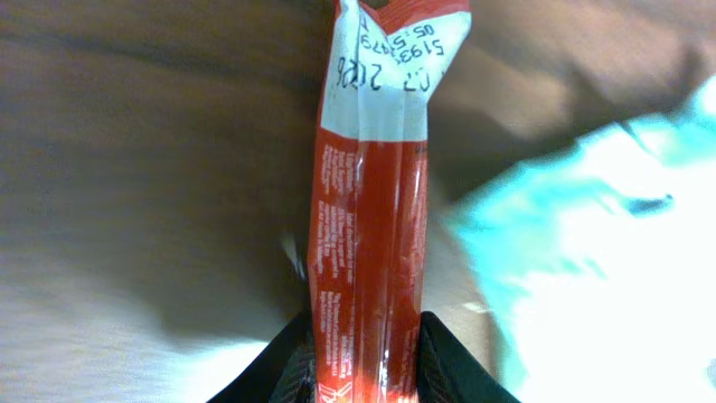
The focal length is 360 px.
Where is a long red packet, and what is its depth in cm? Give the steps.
Location: (396, 43)
Edges: (313, 189), (425, 205)
Span in the image = √((425 − 313)² + (205 − 189)²) = 113 px
Real span ≈ 2.2 cm
Depth = focal length × real span / span in the image = 360 × 2.2 / 113 = 7.0 cm
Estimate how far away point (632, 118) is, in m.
0.098
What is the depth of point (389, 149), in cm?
6.9
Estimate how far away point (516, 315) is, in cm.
11.4
